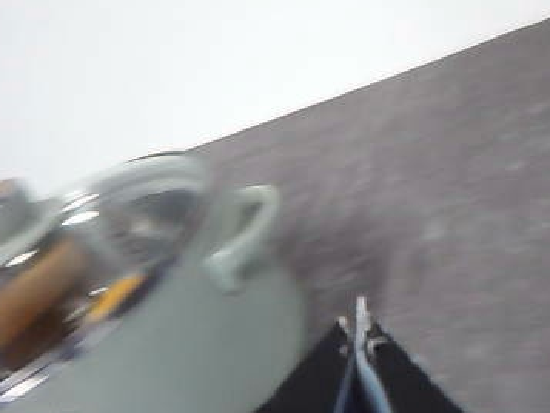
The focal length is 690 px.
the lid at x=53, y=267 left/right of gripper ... left
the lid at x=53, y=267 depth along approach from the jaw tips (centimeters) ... 35
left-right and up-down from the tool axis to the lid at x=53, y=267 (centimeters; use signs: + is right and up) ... -22, -16
